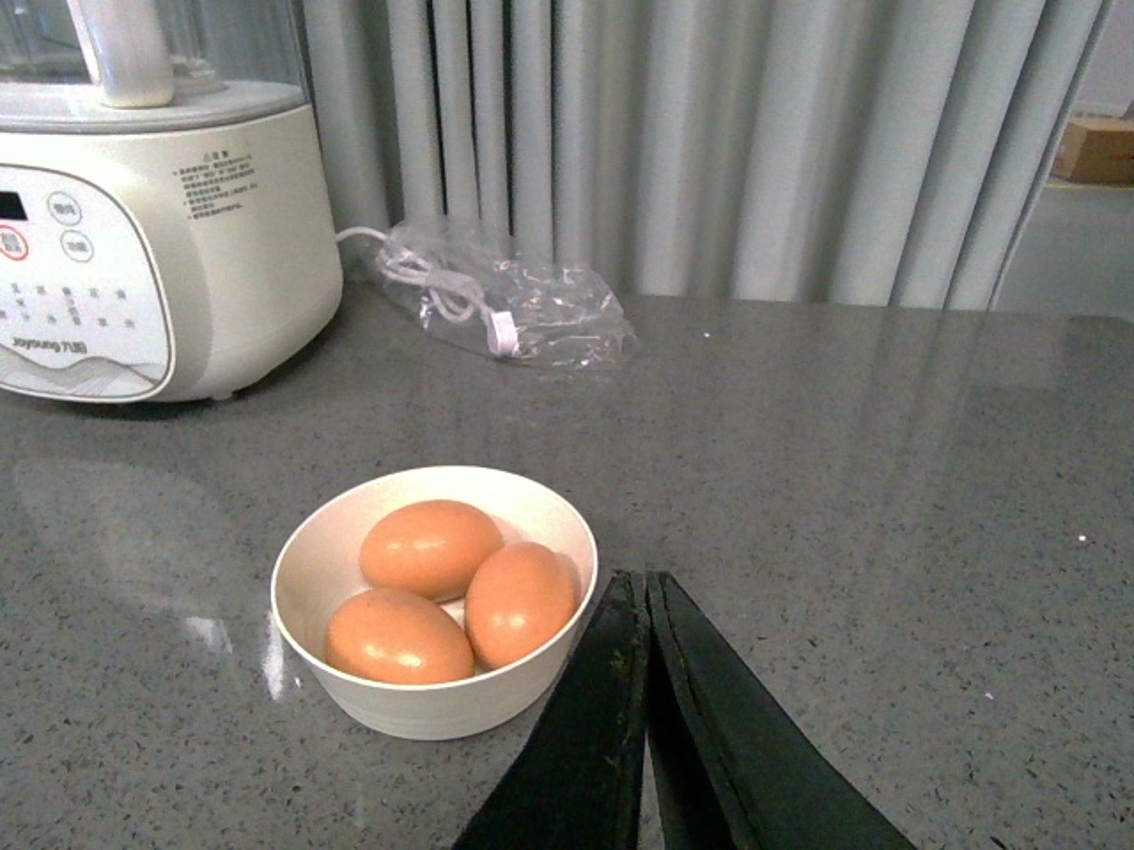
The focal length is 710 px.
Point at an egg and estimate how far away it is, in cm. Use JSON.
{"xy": [427, 548], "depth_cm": 28.0}
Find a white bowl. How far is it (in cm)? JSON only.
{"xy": [316, 576], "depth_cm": 27.4}
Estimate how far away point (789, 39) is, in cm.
54.1
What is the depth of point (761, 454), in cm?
41.7
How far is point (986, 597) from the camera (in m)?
0.317
